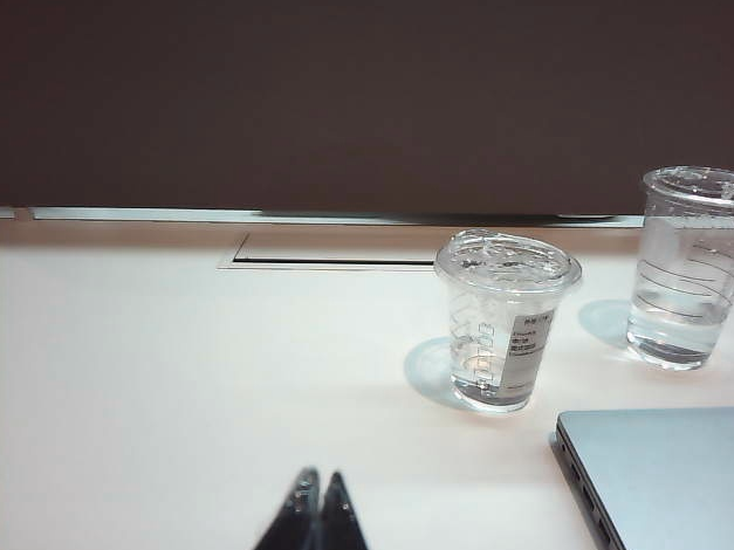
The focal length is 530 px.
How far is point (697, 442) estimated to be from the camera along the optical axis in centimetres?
32.0

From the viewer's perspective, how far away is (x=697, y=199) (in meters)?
0.37

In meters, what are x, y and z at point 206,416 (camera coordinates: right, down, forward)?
(-0.112, 0.099, 0.375)

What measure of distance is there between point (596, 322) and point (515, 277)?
0.21m

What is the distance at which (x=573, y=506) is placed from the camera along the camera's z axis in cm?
30.5

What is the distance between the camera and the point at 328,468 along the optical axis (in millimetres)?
331

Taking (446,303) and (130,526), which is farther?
(446,303)

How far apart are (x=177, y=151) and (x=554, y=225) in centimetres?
51.9

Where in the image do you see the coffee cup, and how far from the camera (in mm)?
(507, 318), 337 mm

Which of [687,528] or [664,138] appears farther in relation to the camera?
[664,138]

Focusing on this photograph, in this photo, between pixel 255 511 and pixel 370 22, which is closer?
pixel 255 511

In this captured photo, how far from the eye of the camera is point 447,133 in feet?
2.22

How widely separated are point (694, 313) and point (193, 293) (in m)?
0.45

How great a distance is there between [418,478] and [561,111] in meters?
0.51

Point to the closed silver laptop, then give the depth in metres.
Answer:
(664, 471), 0.299 metres

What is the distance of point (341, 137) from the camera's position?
0.68 meters

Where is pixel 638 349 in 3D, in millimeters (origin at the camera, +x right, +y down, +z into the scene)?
(228, 63, 445)

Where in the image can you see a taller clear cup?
(688, 268)

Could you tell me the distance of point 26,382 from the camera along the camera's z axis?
41.0 cm

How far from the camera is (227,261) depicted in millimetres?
622
